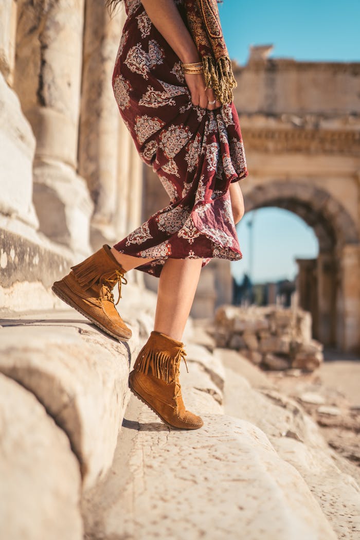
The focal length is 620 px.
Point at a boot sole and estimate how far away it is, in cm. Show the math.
Location: (85, 314)
Endpoints: (51, 288), (128, 341)
Size in pixels = sqrt((128 - 51)^2 + (341 - 288)^2) = 93 px
Physical size: about 24.7 cm
Depth = focal length * physical size / size in pixels = 620 * 24.7 / 93 = 164.7 cm
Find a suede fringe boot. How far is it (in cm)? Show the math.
Location: (162, 380)
Endpoints: (151, 332), (177, 428)
Size in pixels = sqrt((177 - 151)^2 + (428 - 332)^2) = 99 px
Physical size: about 24.8 cm
Depth = focal length * physical size / size in pixels = 620 * 24.8 / 99 = 155.3 cm
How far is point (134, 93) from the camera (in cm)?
164.4
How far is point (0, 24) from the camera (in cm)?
206.2
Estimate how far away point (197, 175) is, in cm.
157.3
